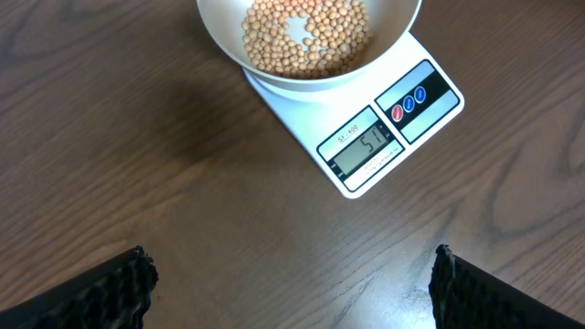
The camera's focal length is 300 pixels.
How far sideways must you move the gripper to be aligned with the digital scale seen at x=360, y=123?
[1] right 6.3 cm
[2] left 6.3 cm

1

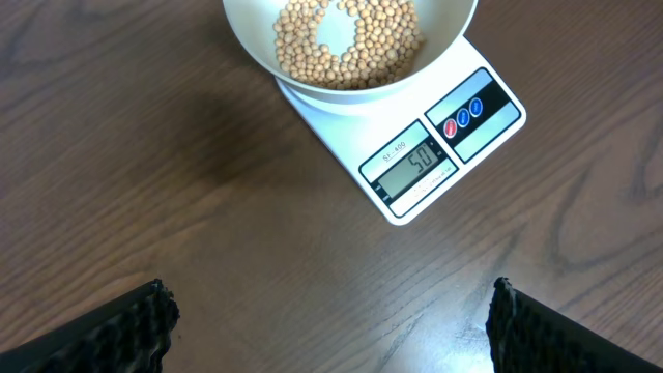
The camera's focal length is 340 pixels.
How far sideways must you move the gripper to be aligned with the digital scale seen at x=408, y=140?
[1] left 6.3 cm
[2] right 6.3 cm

2

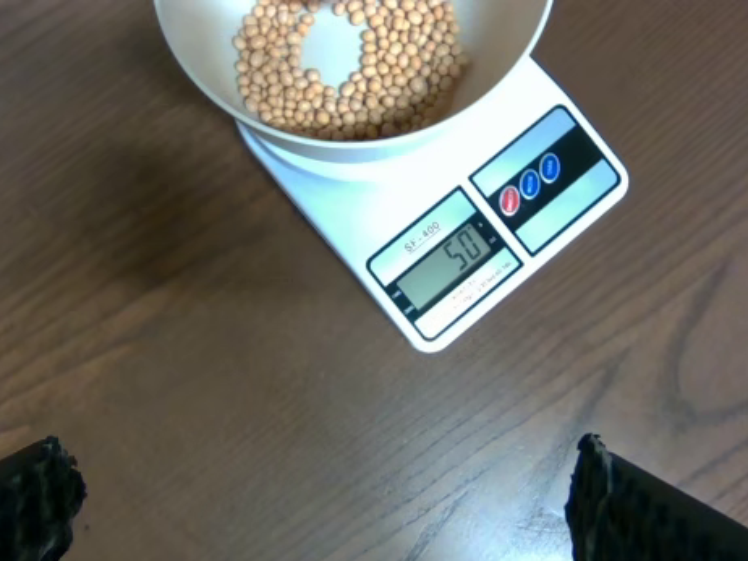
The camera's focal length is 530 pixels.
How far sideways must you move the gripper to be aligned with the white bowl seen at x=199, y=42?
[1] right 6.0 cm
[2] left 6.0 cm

2

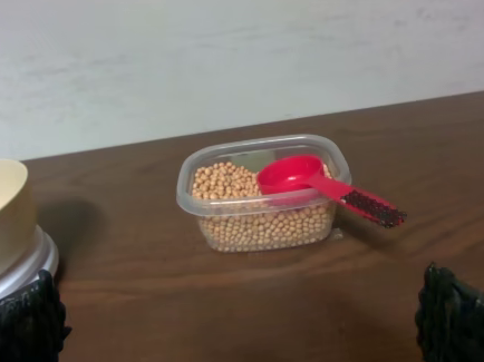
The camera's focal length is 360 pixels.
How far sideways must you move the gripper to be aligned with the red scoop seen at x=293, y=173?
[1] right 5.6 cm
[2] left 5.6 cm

1

